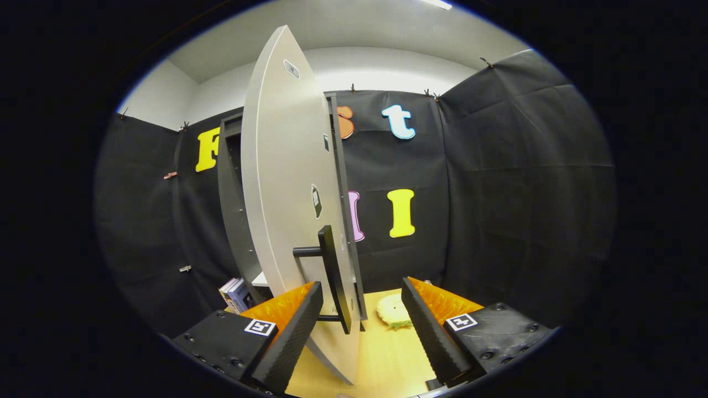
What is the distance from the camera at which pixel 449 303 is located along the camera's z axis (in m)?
0.09

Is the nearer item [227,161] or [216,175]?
[227,161]

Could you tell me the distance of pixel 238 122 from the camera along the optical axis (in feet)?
1.43

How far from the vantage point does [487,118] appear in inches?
24.20

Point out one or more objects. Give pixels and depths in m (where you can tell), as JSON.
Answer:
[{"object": "floor", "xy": [387, 359]}, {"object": "pale yellow fluffy shoe", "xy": [391, 314], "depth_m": 0.560}, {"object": "shoe cabinet", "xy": [231, 188], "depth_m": 0.480}, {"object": "black bar handle", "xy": [333, 276]}]

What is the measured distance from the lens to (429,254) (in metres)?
1.05

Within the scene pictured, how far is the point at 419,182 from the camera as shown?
0.99 meters

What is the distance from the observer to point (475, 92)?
60.4 centimetres

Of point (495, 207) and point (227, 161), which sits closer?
point (227, 161)

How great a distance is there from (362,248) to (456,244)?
22.76 inches

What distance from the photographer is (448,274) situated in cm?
102.9

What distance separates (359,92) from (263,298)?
129.5cm

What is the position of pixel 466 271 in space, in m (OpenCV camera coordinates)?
(0.651, 0.447, 0.884)

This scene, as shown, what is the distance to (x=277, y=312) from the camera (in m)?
0.09

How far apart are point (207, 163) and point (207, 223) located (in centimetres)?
41.1

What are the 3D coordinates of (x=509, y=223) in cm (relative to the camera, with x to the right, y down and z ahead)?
(68.8, 8.8, 61.1)

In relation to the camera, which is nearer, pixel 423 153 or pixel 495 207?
pixel 495 207

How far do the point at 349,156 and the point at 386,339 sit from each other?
990 mm
